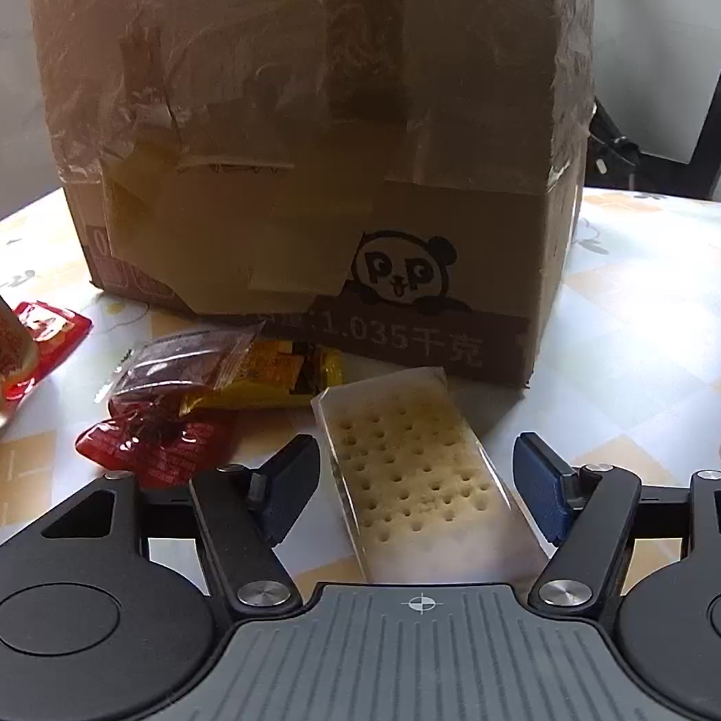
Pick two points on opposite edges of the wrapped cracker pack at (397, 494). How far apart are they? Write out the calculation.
Physical size ≈ 4.1 cm
Edges: (345, 510), (492, 467)
Size in the image = √((492 - 345)² + (510 - 467)²) = 153 px
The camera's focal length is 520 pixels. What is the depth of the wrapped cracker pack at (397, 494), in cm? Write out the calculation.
Depth = focal length × physical size / size in the image = 520 × 4.1 / 153 = 13.9 cm
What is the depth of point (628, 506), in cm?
7.9
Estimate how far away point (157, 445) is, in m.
0.181
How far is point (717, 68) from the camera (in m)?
0.912
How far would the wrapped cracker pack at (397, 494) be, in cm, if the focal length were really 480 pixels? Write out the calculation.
Depth = focal length × physical size / size in the image = 480 × 4.1 / 153 = 12.9 cm
